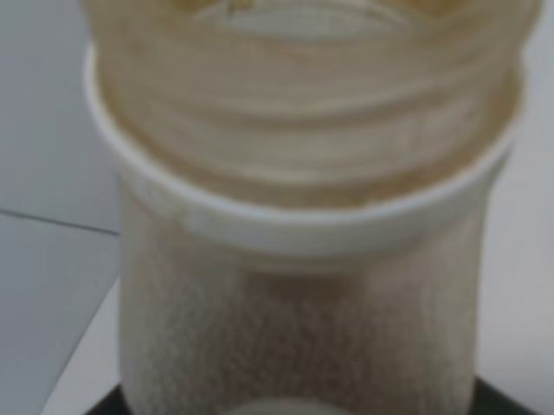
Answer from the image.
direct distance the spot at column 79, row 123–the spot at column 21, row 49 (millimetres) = 63
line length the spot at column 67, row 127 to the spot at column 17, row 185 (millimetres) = 61
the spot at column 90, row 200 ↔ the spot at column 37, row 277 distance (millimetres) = 92
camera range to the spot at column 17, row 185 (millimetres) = 384
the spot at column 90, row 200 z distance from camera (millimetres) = 419
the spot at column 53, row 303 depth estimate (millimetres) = 470
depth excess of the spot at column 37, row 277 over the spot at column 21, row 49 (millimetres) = 134
